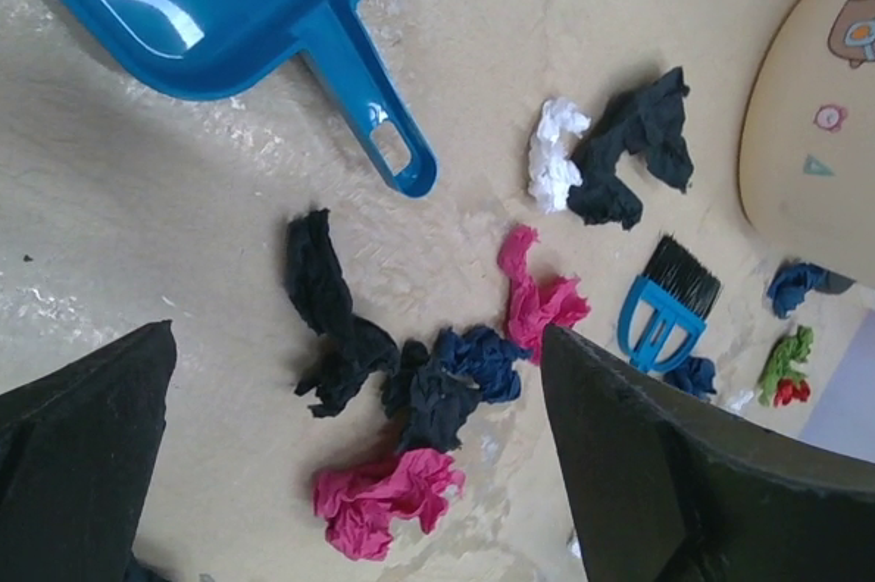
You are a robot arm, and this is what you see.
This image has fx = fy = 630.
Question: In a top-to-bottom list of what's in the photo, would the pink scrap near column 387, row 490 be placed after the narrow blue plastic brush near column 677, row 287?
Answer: yes

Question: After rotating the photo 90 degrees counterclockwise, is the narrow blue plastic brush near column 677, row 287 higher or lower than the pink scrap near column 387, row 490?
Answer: higher

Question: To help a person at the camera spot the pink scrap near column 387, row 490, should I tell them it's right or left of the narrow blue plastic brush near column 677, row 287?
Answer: left

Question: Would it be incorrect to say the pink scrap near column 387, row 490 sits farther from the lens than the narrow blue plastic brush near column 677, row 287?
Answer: yes

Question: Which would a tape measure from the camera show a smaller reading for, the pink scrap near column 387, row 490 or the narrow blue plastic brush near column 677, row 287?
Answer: the pink scrap

